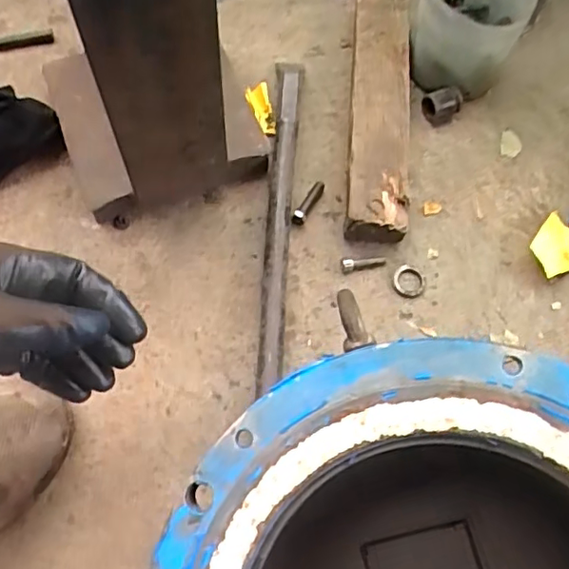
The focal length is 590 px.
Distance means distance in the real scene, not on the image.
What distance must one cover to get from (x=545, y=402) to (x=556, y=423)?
0.013 m

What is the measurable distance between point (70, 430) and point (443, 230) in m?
0.438

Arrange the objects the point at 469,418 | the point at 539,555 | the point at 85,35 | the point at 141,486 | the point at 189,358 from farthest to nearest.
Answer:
the point at 85,35
the point at 189,358
the point at 141,486
the point at 539,555
the point at 469,418

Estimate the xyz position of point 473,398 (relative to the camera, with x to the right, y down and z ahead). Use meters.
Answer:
(0.113, 0.068, 0.350)

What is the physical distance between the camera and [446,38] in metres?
0.662

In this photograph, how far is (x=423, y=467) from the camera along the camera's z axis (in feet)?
1.419

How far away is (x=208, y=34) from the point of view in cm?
42.7

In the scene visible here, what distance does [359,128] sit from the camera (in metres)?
0.643

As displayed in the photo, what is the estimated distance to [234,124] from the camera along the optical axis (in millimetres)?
638

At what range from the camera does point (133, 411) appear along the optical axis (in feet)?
1.867

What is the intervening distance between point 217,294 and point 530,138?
42.1cm

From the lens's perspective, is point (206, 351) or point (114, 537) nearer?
point (114, 537)

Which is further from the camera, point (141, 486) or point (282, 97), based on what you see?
point (282, 97)

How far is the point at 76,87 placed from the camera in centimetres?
64.7

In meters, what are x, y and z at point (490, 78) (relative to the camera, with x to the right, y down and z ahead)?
(0.245, -0.245, 0.698)

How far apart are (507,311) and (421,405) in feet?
1.035

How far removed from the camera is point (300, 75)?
0.709 meters

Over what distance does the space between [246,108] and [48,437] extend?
408 mm

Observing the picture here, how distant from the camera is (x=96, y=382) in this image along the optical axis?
38.8 cm

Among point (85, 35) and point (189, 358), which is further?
point (85, 35)

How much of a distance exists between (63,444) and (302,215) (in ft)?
1.076

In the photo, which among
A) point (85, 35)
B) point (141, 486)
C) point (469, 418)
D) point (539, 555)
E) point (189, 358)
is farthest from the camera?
point (85, 35)

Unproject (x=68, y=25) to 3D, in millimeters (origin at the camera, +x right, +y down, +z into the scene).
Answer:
(-261, -312, 706)
